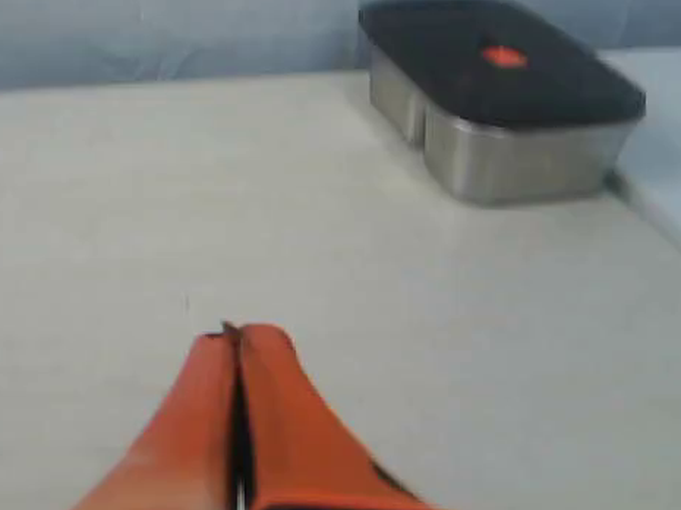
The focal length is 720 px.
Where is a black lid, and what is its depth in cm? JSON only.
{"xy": [497, 93], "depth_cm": 49.8}
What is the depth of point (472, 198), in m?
0.513
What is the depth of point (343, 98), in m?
0.666
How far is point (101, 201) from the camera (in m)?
0.514
